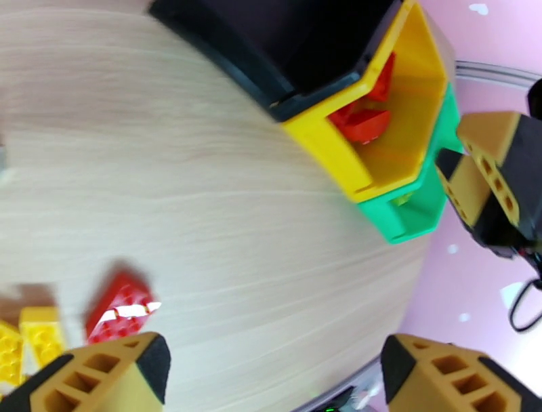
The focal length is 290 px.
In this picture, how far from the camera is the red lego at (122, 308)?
~16.7 cm.
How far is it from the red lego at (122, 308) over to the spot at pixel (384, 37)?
~26.3 cm.
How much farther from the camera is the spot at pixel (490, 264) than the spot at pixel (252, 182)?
~26.0 cm.
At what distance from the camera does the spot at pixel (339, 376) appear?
~46.4 cm.
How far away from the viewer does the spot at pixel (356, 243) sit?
~34.3 cm.
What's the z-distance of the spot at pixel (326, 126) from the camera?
~19.3 cm.
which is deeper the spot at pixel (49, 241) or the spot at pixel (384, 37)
The spot at pixel (384, 37).
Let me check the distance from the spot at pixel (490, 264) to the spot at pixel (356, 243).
~42.1 cm.
